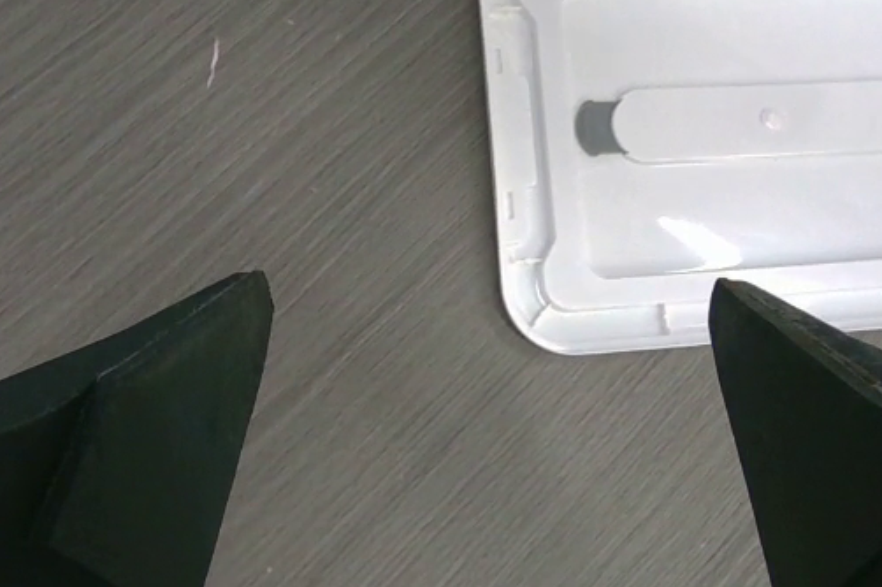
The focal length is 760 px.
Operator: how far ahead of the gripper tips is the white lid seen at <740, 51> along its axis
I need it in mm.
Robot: 231
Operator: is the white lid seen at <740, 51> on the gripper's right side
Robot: Yes
